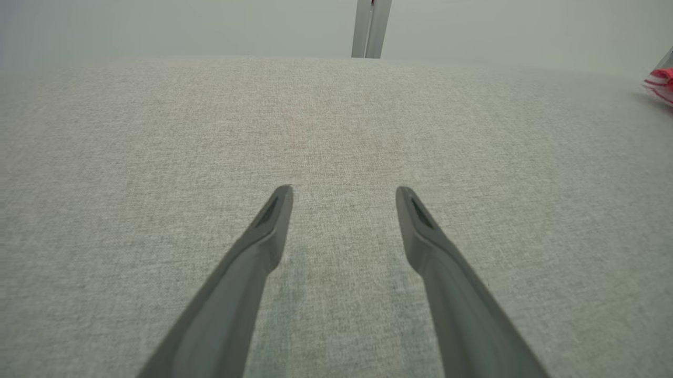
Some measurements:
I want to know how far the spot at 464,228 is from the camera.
~0.144 m
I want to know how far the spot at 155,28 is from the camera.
~0.526 m
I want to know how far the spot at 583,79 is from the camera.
~0.368 m
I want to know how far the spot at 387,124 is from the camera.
~0.208 m
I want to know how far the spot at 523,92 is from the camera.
~0.288 m
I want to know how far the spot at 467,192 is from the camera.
~0.163 m
